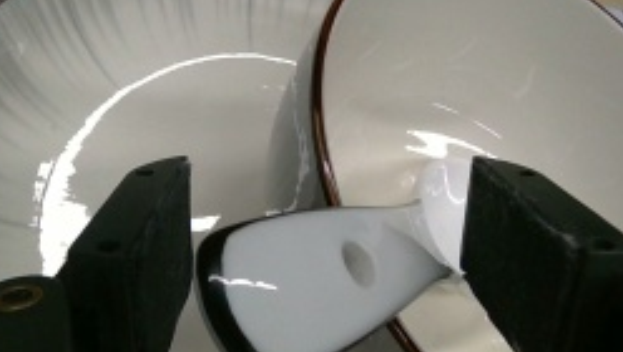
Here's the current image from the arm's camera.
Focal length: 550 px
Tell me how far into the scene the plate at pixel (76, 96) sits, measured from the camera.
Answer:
14.1 centimeters
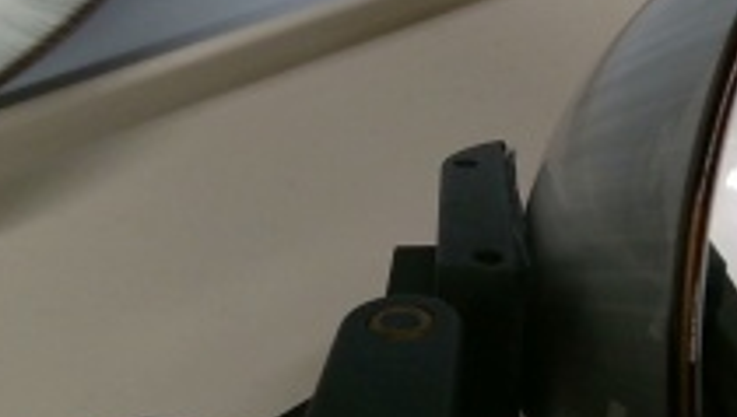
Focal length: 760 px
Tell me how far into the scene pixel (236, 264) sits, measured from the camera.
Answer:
14.5 centimeters
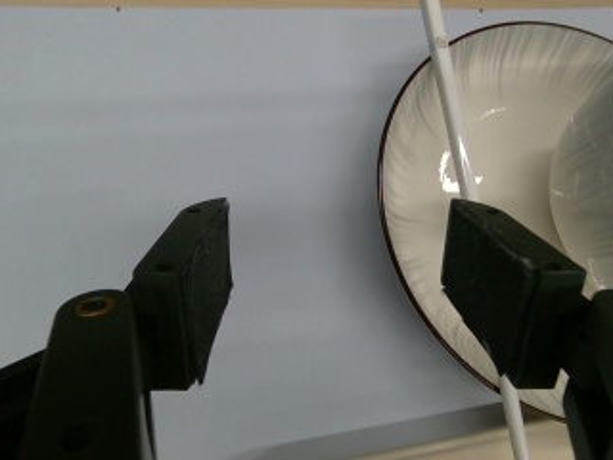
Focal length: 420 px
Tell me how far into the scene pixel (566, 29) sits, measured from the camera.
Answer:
20.1 centimeters
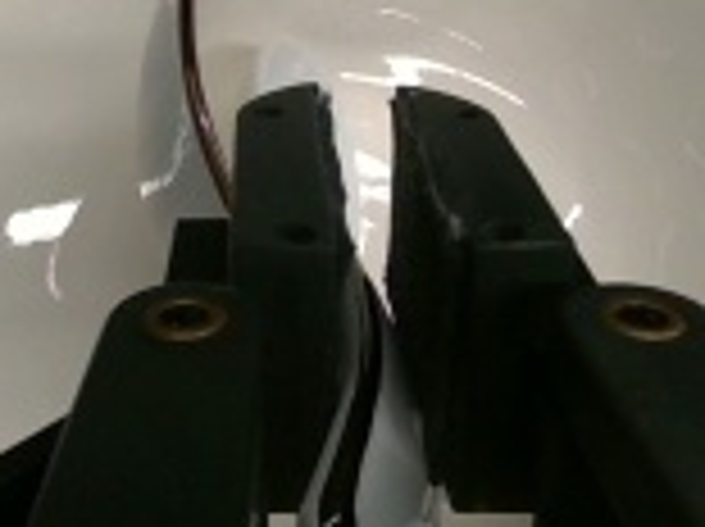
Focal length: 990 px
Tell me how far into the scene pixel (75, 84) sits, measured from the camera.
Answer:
18.7 centimeters
